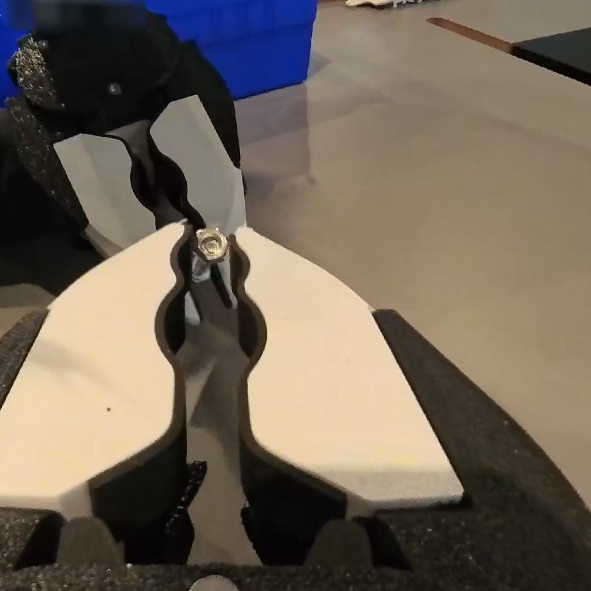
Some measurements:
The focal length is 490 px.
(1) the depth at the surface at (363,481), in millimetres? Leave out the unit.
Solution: 68
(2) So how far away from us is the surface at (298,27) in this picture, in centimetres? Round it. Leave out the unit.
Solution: 41
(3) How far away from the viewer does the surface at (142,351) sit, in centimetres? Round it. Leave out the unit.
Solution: 8
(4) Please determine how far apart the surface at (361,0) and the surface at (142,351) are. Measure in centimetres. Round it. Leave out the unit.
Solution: 68
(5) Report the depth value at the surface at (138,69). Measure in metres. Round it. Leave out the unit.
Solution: 0.20
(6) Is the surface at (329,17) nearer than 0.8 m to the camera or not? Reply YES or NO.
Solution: YES
